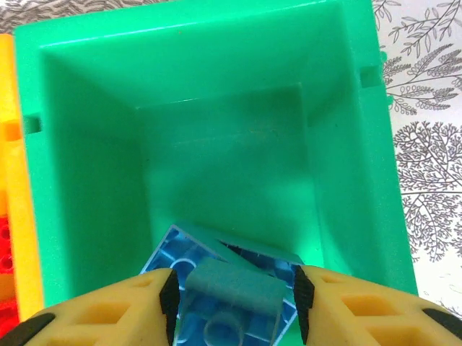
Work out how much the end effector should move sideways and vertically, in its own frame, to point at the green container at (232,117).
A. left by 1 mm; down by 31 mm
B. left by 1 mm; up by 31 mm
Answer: B
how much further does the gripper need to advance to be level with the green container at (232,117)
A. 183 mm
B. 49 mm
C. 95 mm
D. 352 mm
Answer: C
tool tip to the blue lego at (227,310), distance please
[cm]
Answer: 1.1 cm.
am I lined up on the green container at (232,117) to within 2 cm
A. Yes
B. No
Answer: B
